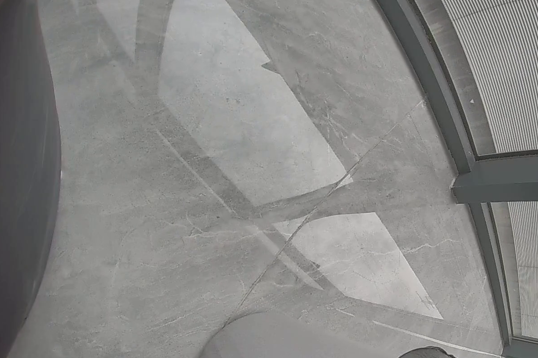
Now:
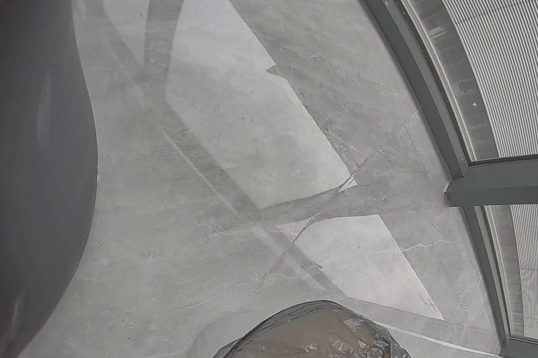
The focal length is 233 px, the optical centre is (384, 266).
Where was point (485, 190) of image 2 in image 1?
[491, 186]
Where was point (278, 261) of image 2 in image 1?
[268, 267]
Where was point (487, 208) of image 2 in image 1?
[493, 205]
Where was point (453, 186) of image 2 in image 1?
[460, 181]
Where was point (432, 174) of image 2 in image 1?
[439, 168]
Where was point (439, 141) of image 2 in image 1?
[445, 134]
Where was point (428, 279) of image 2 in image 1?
[434, 281]
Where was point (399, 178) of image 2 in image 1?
[404, 172]
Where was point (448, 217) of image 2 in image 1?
[454, 214]
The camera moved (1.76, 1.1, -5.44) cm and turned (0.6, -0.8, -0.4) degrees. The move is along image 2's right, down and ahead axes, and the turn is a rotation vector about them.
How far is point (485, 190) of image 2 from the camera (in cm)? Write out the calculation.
Same point in image 1: (491, 186)
Lens distortion: too large to triangulate
Estimated depth: about 65.8 cm
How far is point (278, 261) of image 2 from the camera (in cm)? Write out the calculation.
Same point in image 1: (268, 267)
Lens distortion: too large to triangulate
Estimated depth: about 35.3 cm
